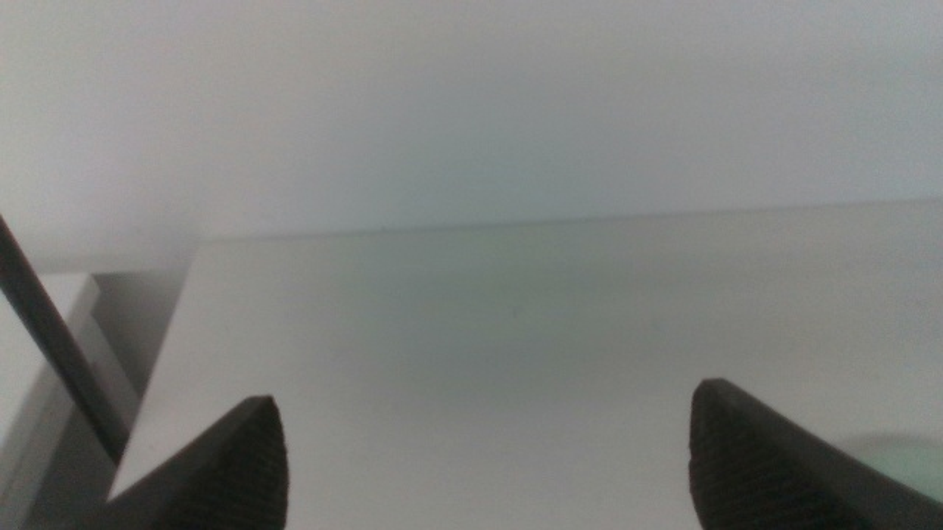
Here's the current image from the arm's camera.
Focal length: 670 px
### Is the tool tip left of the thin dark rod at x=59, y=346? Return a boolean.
false

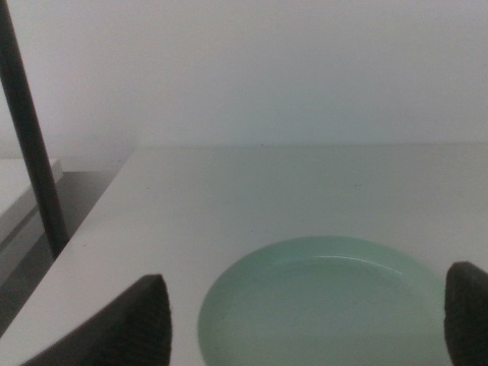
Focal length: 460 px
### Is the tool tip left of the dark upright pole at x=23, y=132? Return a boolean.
false

